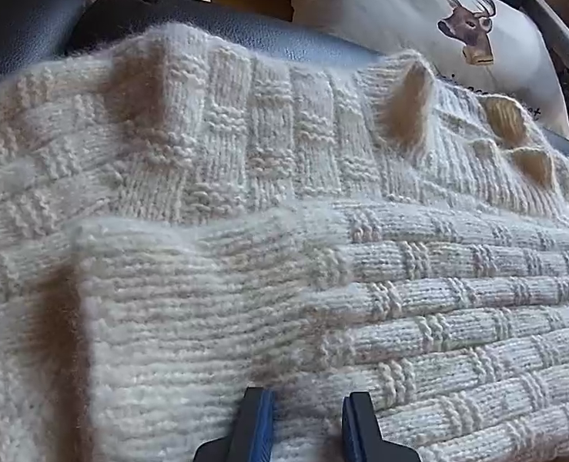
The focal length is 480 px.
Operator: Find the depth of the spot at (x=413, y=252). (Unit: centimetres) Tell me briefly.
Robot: Looks like 16.7 centimeters.
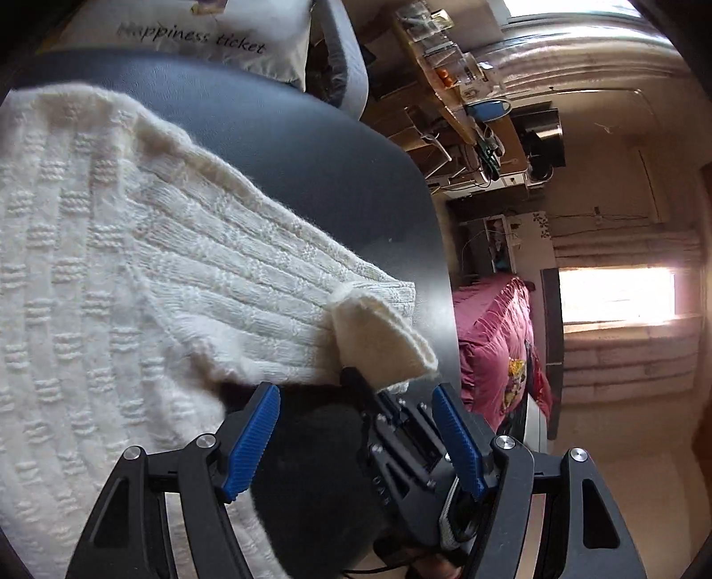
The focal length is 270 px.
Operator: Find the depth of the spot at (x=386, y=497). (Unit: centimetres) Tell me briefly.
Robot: Looks like 14.2 centimeters.
